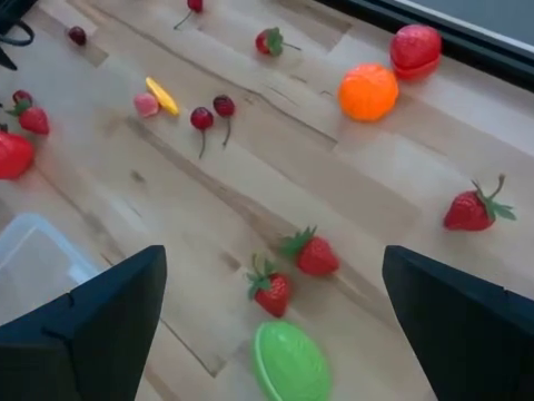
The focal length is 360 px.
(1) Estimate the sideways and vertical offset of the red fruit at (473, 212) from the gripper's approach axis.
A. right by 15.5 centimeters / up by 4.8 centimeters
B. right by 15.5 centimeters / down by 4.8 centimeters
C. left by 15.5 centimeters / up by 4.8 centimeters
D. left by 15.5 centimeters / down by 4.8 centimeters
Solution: B.
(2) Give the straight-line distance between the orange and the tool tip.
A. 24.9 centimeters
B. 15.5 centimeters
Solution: A.
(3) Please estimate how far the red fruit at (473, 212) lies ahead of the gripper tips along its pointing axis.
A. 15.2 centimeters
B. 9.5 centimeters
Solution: A.
